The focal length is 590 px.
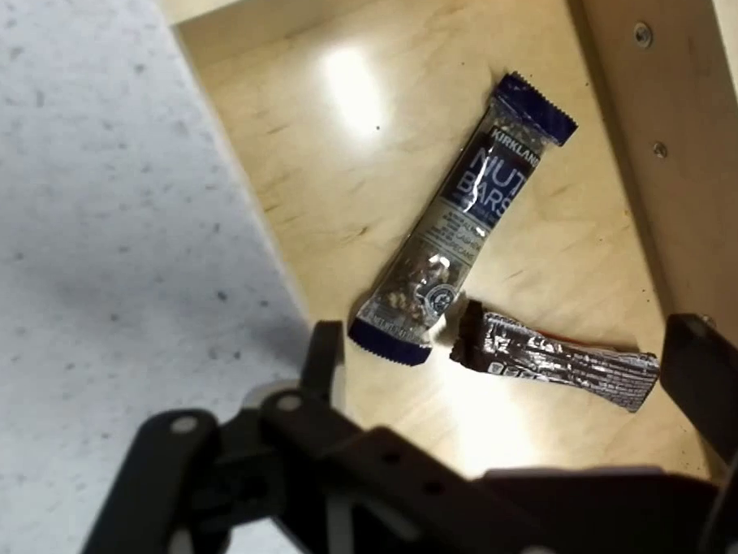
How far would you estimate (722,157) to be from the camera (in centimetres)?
25.8

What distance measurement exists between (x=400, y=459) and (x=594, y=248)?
280mm

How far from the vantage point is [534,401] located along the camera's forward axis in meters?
0.348

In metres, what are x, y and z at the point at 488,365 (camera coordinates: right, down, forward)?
(0.063, 0.046, 0.310)

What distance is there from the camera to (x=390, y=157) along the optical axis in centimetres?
30.9

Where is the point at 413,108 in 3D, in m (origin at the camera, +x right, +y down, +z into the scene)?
(0.023, -0.088, 0.307)

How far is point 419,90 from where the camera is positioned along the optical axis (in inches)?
12.04

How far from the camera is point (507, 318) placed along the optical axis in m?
0.314

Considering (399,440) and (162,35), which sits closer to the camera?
(399,440)

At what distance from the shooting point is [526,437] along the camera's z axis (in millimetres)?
352

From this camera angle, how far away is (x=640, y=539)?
0.079 m

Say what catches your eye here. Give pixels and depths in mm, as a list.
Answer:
- shiny dark brown wrapped bar (558, 358): 316 mm
- Kirkland nut bar (464, 208): 301 mm

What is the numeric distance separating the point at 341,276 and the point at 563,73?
16.2cm

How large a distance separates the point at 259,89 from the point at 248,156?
33mm

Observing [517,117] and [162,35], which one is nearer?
[162,35]

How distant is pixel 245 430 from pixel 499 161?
0.737 ft

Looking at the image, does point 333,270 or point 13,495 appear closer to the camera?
point 13,495

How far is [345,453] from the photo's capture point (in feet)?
0.301
